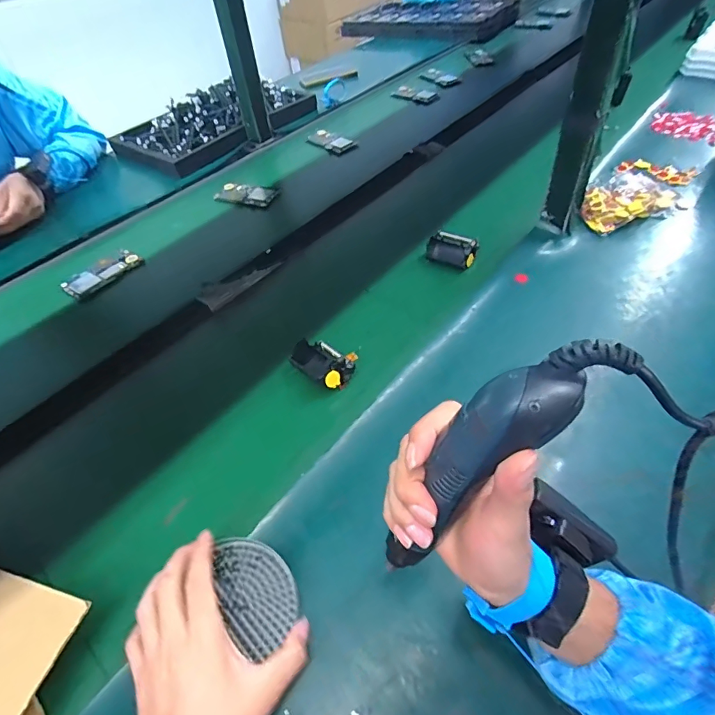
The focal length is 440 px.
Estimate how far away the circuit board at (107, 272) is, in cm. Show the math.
Edges: (67, 294), (137, 255)
True size ≈ 13.6 cm
Size in pixels = √((137 − 67)² + (294 − 255)²) = 80 px
Depth = focal length × true size / size in pixels = 440 × 13.6 / 80 = 74.8 cm
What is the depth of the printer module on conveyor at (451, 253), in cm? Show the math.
Edges: (426, 243), (475, 257)
True size ≈ 8.0 cm
Size in pixels = √((475 − 426)² + (257 − 243)²) = 51 px
Depth = focal length × true size / size in pixels = 440 × 8.0 / 51 = 69.0 cm
